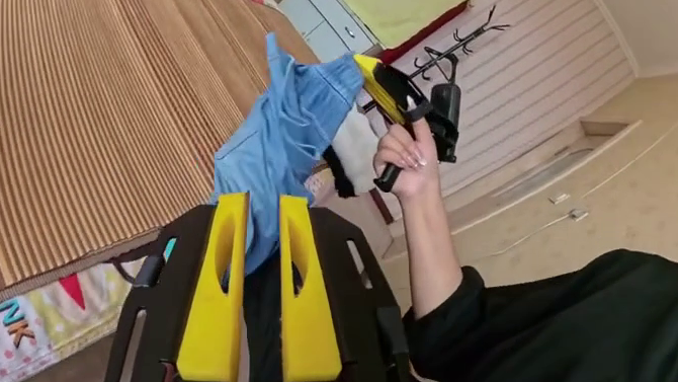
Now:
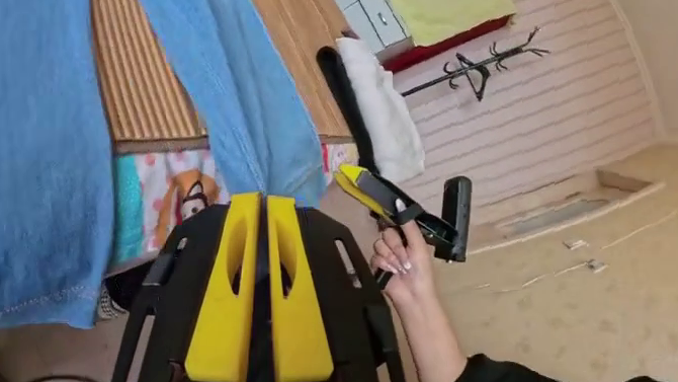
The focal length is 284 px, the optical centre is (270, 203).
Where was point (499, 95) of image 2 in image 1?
[469, 77]
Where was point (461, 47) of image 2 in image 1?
[427, 40]
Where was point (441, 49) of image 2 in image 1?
[408, 47]
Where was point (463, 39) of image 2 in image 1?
[427, 32]
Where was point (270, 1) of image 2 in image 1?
[244, 75]
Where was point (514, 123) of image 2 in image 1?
[491, 101]
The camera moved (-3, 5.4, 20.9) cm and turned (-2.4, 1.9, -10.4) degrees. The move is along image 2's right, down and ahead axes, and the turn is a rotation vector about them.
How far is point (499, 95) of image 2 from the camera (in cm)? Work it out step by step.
Match in image 1: (469, 77)
Lens distortion: too large to triangulate
Depth by eye ≈ 195.1 cm
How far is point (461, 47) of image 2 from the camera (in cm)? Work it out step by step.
Match in image 1: (427, 40)
Lens distortion: too large to triangulate
Depth by eye ≈ 199.2 cm
